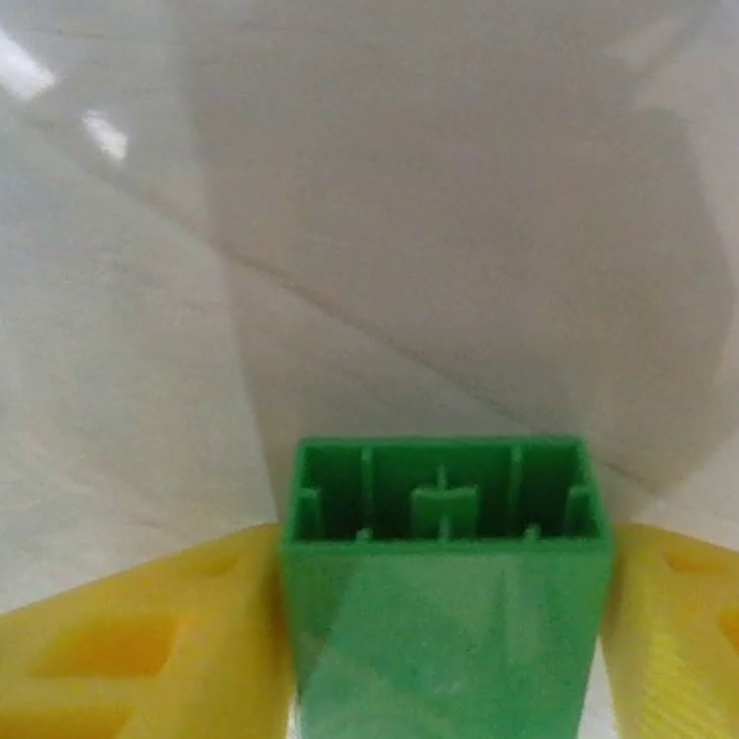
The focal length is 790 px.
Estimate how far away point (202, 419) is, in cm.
8.3
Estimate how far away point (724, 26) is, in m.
0.065
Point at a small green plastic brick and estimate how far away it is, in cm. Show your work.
Location: (447, 564)
Edges: (285, 591), (604, 591)
Span in the image = 604 - 285 = 319 px
True span ≈ 3.2 cm
Depth = focal length × true span / span in the image = 790 × 3.2 / 319 = 7.9 cm
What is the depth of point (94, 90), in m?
0.066
